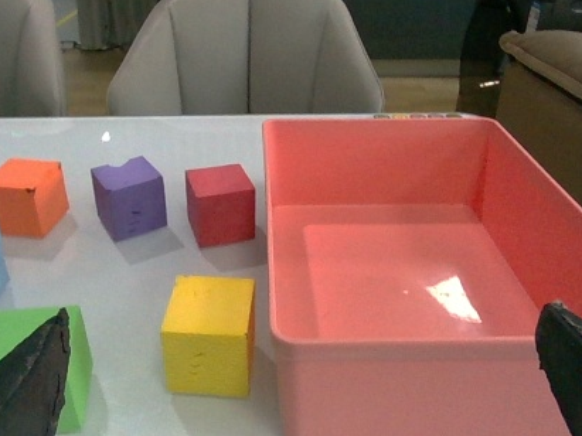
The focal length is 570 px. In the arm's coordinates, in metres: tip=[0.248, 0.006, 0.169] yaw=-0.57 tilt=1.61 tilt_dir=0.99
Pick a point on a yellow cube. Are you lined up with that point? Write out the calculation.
Yellow cube: at (210, 333)
Where the gripper would land if lowered straight down: below the picture
Gap right in the picture ≈ -0.030 m
Gap up in the picture ≈ 0.216 m
Picture right, in the arm's axes = (cos(yaw), sin(yaw)) = (cos(-0.57), sin(-0.57)) = (0.842, -0.540)
Picture up, in the arm's axes = (-sin(yaw), cos(yaw)) = (0.540, 0.842)
Move = gap right × picture right + gap up × picture up = -0.030 × (0.842, -0.540) + 0.216 × (0.540, 0.842) = (0.091, 0.198) m
Target = tip + move = (0.248, 0.006) + (0.091, 0.198) = (0.339, 0.204) m
Length of the move = √(0.091² + 0.198²) = 0.218 m
Lined up (within 0.02 m)? 0.218 ≥ 0.02, so no
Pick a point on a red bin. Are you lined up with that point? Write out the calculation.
Red bin: at (418, 411)
Where the gripper would land if lowered straight down: below the picture
Gap right in the picture ≈ 0.099 m
Gap up in the picture ≈ 0.166 m
Picture right, in the arm's axes = (cos(yaw), sin(yaw)) = (cos(-0.57), sin(-0.57)) = (0.842, -0.540)
Picture up, in the arm's axes = (-sin(yaw), cos(yaw)) = (0.540, 0.842)
Move = gap right × picture right + gap up × picture up = 0.099 × (0.842, -0.540) + 0.166 × (0.540, 0.842) = (0.173, 0.086) m
Target = tip + move = (0.248, 0.006) + (0.173, 0.086) = (0.421, 0.092) m
Length of the move = √(0.173² + 0.086²) = 0.193 m
Lined up (within 0.02 m)? 0.193 ≥ 0.02, so no
